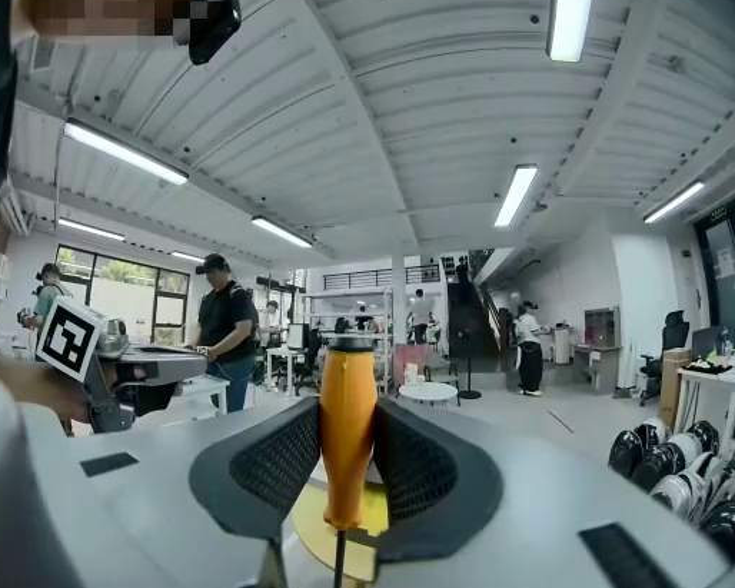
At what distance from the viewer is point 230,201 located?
7.932ft

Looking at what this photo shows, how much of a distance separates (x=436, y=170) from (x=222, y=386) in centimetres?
297.3

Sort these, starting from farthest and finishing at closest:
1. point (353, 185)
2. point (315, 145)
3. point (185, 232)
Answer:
point (185, 232)
point (353, 185)
point (315, 145)

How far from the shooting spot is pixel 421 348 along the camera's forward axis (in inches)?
152.39

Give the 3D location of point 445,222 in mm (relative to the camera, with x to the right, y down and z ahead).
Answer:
(1368, -1239, 3620)

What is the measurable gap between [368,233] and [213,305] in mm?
3099

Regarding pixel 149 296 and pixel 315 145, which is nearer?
pixel 315 145

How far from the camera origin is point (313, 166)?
2.173 m

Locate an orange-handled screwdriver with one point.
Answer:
(346,435)

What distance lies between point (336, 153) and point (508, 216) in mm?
2134

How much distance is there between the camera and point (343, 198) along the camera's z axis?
2.870 m

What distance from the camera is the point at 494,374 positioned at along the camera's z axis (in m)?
3.620

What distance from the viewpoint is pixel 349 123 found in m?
1.638

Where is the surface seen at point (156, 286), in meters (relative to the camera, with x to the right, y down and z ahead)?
(-5.802, -0.205, 4.438)

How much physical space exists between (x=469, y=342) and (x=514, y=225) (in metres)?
2.253

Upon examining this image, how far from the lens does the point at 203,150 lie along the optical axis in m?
1.639

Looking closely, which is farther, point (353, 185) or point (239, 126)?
point (353, 185)

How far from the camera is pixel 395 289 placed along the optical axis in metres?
4.382
